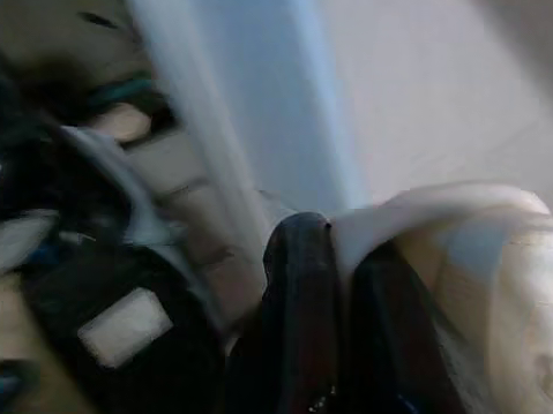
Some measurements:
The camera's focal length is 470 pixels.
Distance of point (122, 363) relative to point (322, 228) (centimeters)?
40.6 centimeters
Please report the distance between the lens and point (197, 29). Use centimeters.
29.5 centimeters
please estimate depth for point (122, 363)
Use centimeters.
43.2 centimeters
Is point (322, 228) in front of point (249, 159), as seen from the camera? (yes/no)
yes
Nearer to camera: point (232, 200), or point (289, 182)?
point (289, 182)
What's the z-distance of point (443, 76) from the camera (centimeters)?
23.4 centimeters
Between point (249, 159) and point (289, 182), how far is it (centimeters)?
5.3 centimeters
